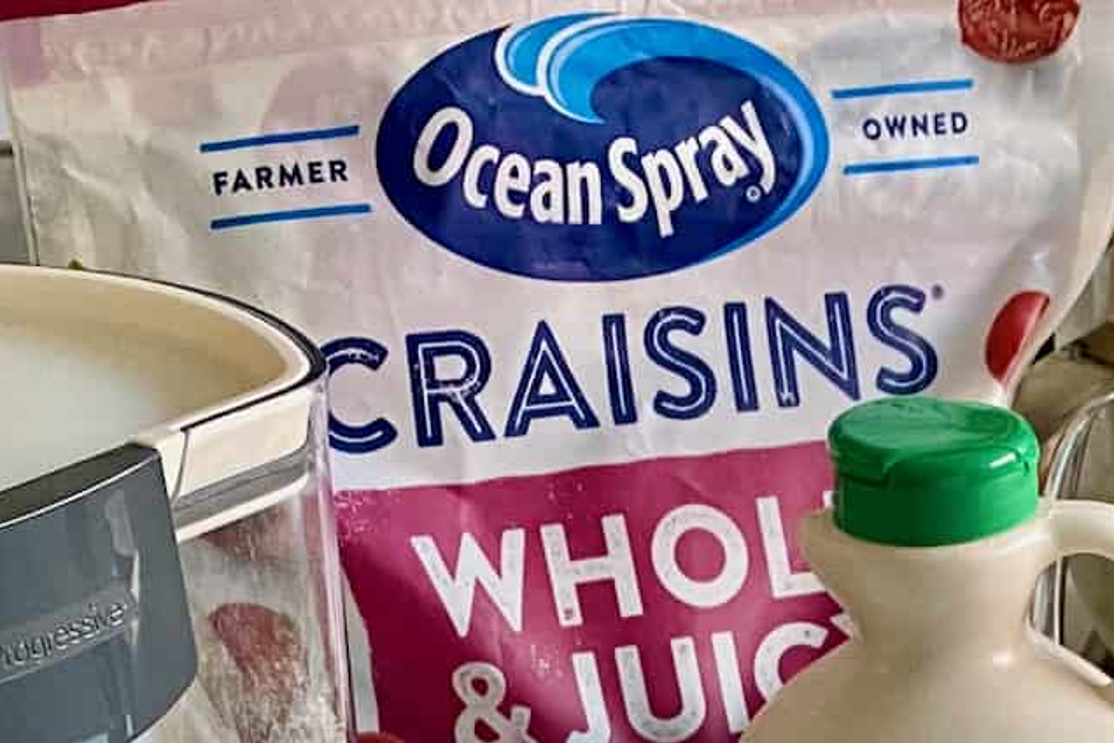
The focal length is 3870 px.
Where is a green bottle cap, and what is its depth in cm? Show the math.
Pixel: (932, 472)
Opposite edges: (836, 472), (1037, 472)
Size in pixels = 1037 - 836 = 201 px
Actual size ≈ 4.1 cm
Distance = focal length * actual size / size in pixels = 3870 * 4.1 / 201 = 78.9 cm
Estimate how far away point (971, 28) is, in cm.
85.8
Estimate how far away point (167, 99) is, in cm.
83.4
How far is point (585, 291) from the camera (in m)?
0.863
